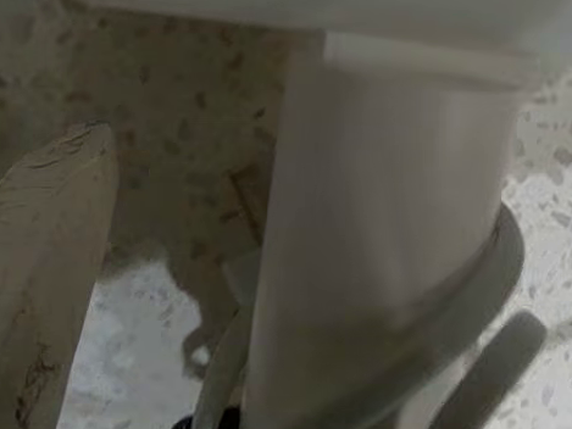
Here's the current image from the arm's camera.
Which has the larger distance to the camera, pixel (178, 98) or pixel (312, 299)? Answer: pixel (178, 98)
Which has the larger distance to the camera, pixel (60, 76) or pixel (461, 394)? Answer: pixel (60, 76)
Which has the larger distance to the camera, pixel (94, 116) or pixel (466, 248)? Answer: pixel (94, 116)
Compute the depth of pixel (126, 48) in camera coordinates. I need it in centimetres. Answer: 14.7
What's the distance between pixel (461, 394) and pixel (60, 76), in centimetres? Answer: 9.1
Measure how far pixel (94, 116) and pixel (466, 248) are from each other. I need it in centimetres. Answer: 7.6
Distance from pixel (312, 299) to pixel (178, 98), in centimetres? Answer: 5.4
